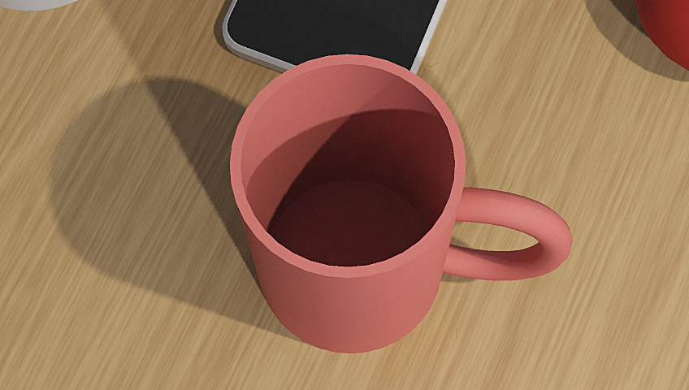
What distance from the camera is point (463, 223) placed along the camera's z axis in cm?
47.7

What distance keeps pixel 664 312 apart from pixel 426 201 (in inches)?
3.70

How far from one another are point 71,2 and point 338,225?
0.442 ft

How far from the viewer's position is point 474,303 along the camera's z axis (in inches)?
18.43

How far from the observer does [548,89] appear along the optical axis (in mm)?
492

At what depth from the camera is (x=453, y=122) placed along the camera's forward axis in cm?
37.2

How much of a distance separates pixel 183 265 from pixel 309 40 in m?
0.094

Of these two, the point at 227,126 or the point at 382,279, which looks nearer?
the point at 382,279

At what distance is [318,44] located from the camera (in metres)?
0.489

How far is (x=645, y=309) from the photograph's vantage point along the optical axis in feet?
1.532

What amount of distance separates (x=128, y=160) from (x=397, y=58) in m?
0.105

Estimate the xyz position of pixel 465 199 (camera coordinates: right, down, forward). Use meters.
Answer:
(0.035, 0.001, 0.382)

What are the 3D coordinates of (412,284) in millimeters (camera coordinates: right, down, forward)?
(20, 26, 392)

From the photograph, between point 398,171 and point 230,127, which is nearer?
point 398,171

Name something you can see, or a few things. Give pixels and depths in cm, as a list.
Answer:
- mug [366,201]: 47.6 cm

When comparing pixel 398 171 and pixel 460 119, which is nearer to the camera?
pixel 398 171

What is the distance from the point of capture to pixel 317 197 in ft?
1.562

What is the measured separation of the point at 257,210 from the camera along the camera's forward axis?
1.395 ft
